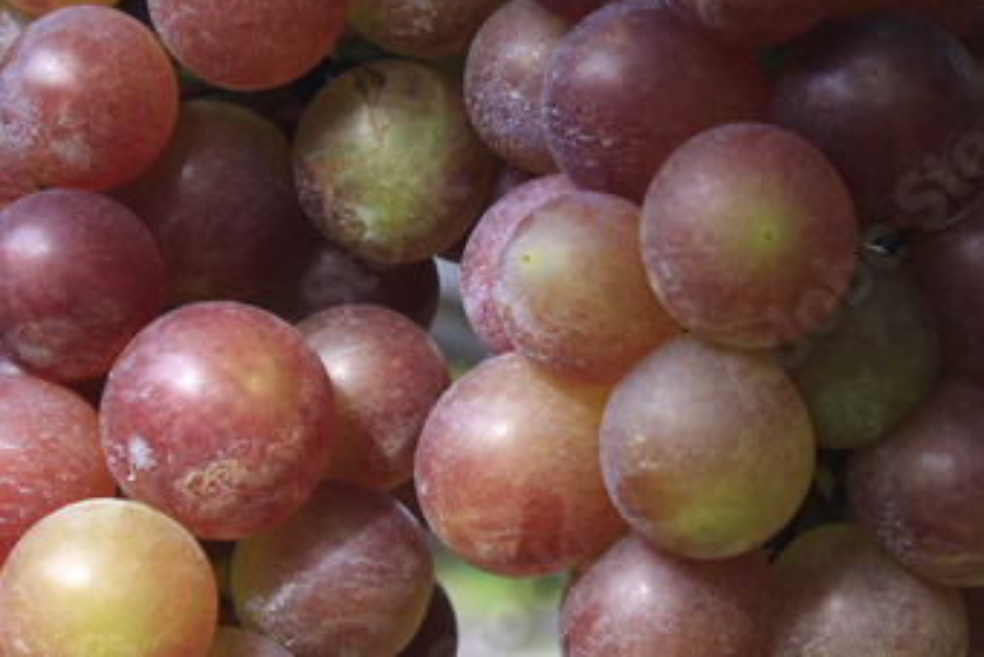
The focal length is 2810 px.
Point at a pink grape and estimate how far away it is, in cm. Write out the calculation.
Position in the image: (218, 418)
Edges: (128, 345), (311, 496)
Apparent size = √((311 - 128)² + (496 - 345)²) = 237 px
Physical size ≈ 2.4 cm
Distance = focal length × physical size / apparent size = 2810 × 2.4 / 237 = 28.5 cm
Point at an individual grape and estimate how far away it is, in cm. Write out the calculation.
Position in the image: (641, 94)
Edges: (545, 131), (751, 53)
Apparent size = √((751 - 545)² + (131 - 53)²) = 220 px
Physical size ≈ 2.2 cm
Distance = focal length × physical size / apparent size = 2810 × 2.2 / 220 = 28.1 cm
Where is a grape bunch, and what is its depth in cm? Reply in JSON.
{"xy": [114, 354], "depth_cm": 30.0}
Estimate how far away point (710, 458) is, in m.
0.28
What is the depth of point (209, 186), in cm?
30.5
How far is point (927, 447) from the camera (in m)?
0.29
